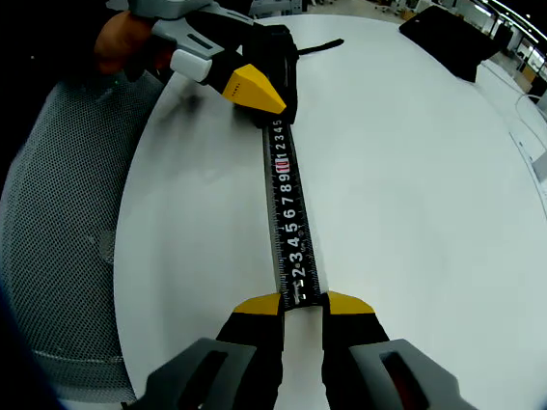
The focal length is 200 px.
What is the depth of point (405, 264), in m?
0.130
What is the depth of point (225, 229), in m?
0.143
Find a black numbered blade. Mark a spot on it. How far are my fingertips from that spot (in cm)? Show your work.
Where the fingertips would meet: at (310, 285), depth ≈ 12.5 cm
Black numbered blade: at (289, 232), depth ≈ 11.7 cm
Forward = object depth - fingertip depth = 11.7 - 12.5 = -0.8 cm
Right of the fingertips ≈ -1.2 cm
Down from the fingertips ≈ -3.8 cm
Distance = √(forward² + right² + down²) = √((-0.8)² + (-1.2)² + (-3.8)²) = 4.1 cm
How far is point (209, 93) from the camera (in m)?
0.213
